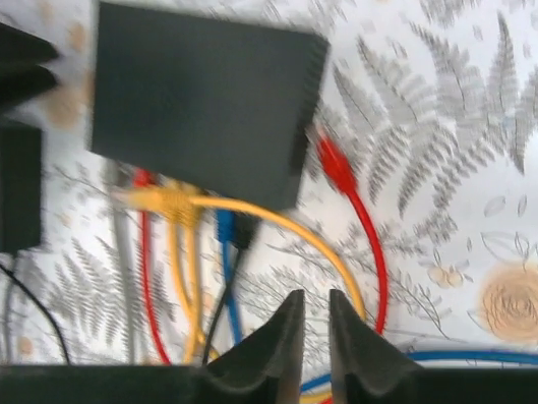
Roughly how long would you say the red plastic plug located at x=336, y=165 is?
3.7 centimeters
open gripper how much for the red plastic plug located at x=336, y=165?
1.4 centimeters
Using depth, how far is the black adapter block located at x=204, y=102 from the red plastic plug located at x=336, y=165?
8.7 centimeters
